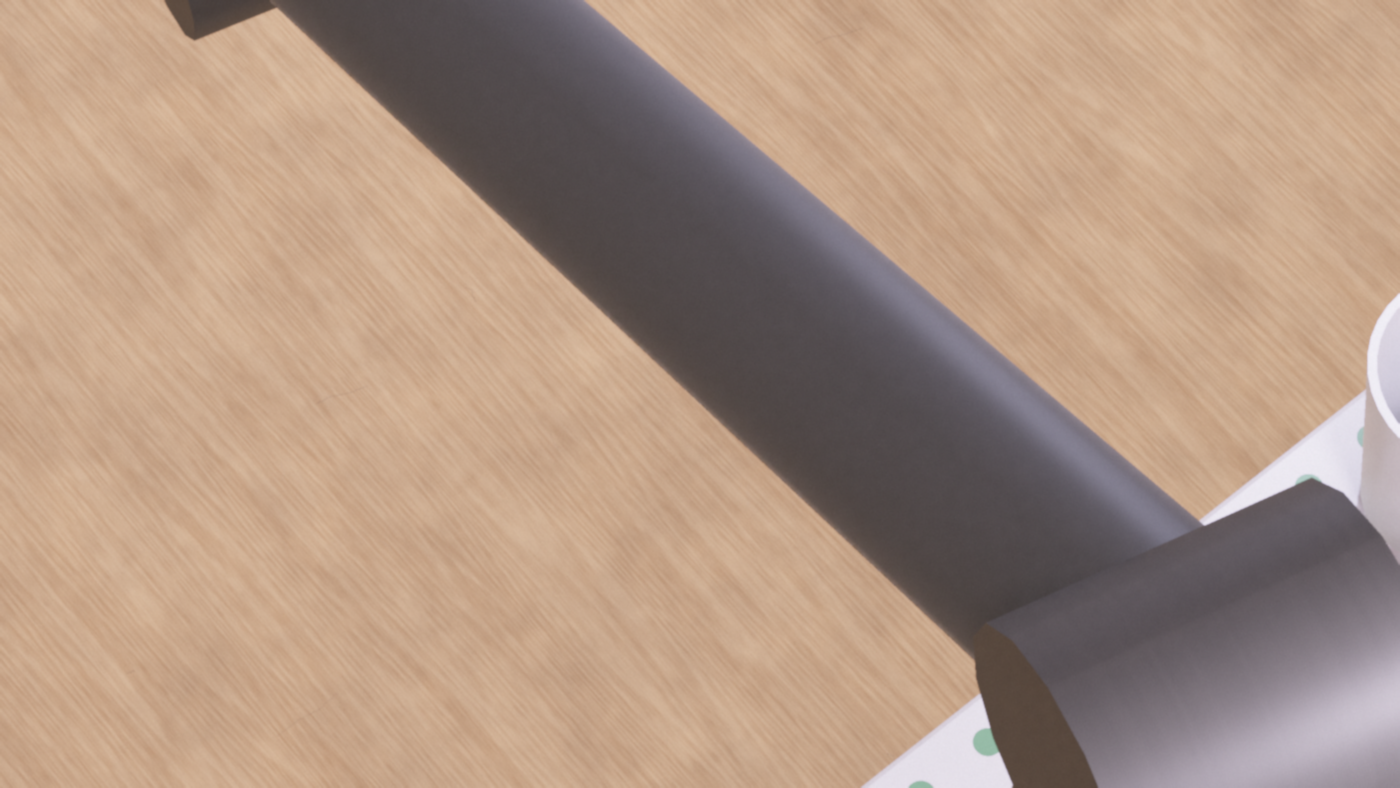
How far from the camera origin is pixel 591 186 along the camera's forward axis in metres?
1.05

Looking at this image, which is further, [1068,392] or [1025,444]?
[1068,392]

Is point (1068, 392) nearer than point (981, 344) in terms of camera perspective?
No

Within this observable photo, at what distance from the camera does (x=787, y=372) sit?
0.99m

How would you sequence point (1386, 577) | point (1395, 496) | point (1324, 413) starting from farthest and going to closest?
1. point (1324, 413)
2. point (1395, 496)
3. point (1386, 577)

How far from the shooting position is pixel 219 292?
2528 mm

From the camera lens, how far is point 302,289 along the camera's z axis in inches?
99.57

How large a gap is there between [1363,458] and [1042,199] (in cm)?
111.7

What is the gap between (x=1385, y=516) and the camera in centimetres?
145.1

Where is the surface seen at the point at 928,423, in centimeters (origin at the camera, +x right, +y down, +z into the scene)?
(5.1, 0.7, 96.0)

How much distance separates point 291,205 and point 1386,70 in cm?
66.2

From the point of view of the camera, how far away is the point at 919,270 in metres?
2.54

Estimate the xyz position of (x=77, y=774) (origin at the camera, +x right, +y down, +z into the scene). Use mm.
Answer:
(-346, 211, 2397)

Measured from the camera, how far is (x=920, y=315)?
0.99 meters

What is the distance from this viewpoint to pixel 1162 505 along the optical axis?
3.071ft

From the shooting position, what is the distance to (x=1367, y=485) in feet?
4.77

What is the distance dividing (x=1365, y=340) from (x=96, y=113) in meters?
0.76

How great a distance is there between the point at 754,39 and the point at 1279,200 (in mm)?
329

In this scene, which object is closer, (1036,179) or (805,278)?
(805,278)

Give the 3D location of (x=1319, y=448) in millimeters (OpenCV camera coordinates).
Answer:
(213, 19, 1486)

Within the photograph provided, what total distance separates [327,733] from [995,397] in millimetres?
1483

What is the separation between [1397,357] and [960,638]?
0.52 m

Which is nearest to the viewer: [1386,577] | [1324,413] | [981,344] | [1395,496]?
[1386,577]
